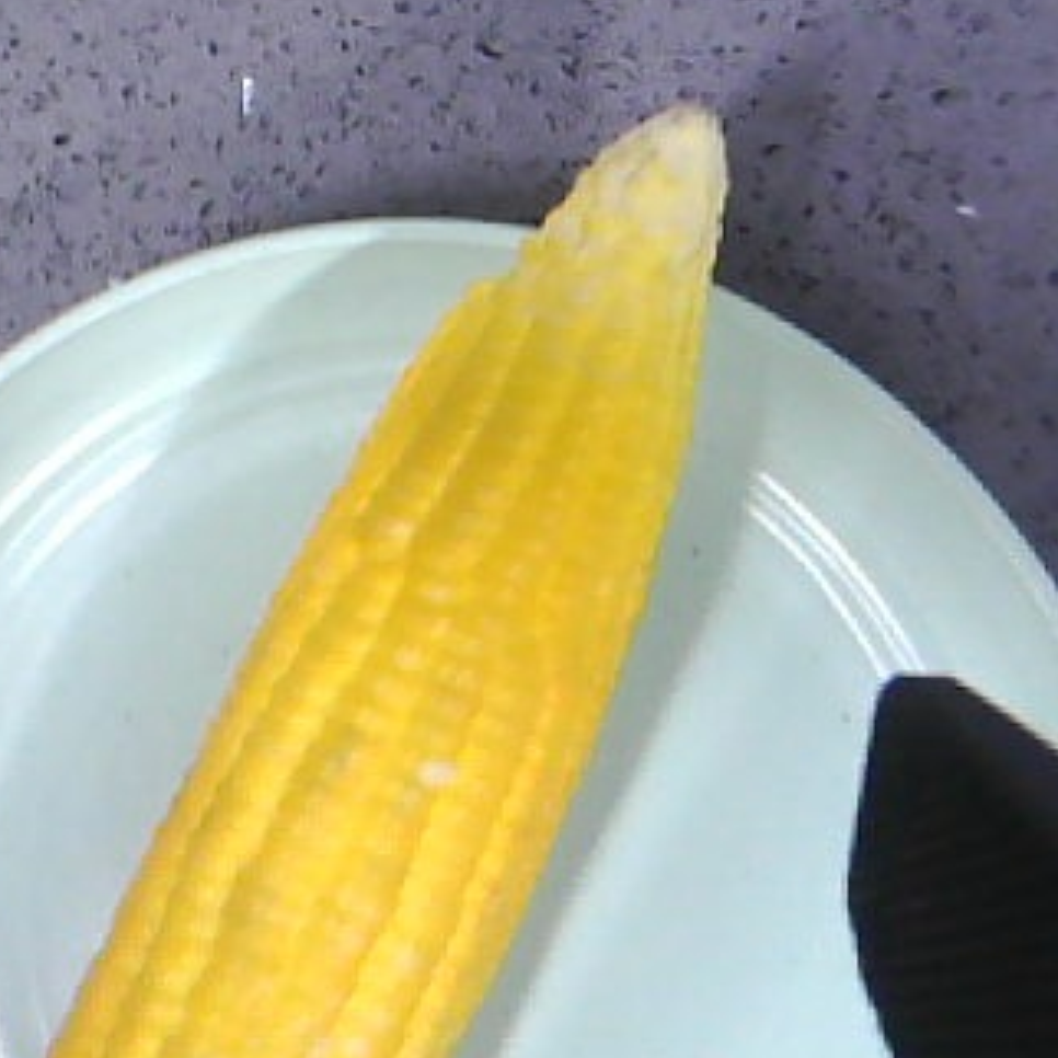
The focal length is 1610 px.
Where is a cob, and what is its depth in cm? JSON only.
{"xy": [323, 908], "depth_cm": 19.1}
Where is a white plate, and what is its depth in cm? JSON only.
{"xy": [44, 583], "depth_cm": 25.0}
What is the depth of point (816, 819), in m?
0.231
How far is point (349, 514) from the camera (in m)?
0.203
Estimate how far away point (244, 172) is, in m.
0.264
